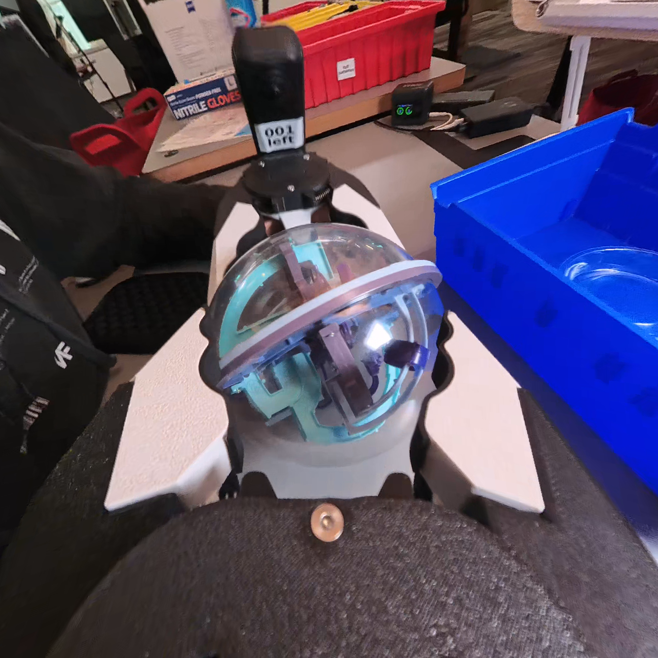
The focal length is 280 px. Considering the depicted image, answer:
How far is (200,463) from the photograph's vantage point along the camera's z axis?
6.3 centimetres

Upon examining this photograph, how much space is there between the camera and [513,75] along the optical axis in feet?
8.349

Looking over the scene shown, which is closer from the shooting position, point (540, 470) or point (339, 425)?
point (540, 470)

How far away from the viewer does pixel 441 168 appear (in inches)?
18.04

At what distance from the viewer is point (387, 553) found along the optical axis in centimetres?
4.6

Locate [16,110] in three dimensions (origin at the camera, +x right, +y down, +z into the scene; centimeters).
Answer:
(-90.3, -63.0, 79.7)

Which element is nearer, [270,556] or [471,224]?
[270,556]

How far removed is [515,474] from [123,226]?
48.0 cm

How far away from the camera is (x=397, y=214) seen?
1.332 ft

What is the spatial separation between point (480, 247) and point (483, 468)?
205mm

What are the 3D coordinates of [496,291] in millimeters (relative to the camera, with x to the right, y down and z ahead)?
(139, -31, 230)

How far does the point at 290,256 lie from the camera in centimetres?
14.1

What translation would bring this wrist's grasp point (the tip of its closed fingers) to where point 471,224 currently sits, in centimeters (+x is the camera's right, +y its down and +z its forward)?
(11.3, -6.9, 6.7)

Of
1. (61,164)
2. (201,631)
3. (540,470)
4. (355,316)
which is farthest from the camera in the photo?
(61,164)

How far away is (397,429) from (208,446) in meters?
0.191

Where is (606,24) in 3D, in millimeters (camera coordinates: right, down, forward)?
(265, -291, 264)

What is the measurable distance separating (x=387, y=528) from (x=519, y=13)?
555 mm

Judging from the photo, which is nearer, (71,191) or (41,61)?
(71,191)

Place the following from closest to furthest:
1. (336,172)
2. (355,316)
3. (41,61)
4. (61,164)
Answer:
(355,316), (336,172), (61,164), (41,61)

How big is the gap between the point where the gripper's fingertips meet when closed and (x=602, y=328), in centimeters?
15.2

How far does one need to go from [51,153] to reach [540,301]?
1.698ft

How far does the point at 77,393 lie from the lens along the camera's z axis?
28.0 centimetres

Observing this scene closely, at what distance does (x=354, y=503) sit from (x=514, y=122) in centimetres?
66.5

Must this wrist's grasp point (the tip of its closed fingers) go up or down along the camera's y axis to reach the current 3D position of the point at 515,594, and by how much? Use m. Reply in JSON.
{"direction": "down", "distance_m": 0.055}

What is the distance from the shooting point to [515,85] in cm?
240.3

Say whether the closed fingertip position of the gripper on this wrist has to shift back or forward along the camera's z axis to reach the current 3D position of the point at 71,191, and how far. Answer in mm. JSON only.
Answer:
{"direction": "forward", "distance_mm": 178}

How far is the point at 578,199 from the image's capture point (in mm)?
317
